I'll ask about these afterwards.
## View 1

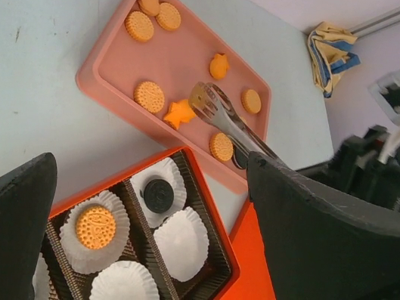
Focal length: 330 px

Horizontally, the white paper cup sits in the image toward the left.
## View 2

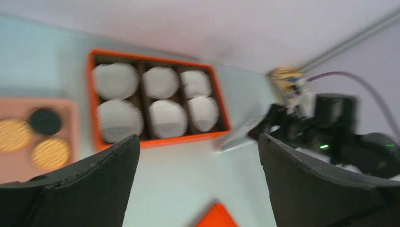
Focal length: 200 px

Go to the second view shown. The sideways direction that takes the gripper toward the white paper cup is left.
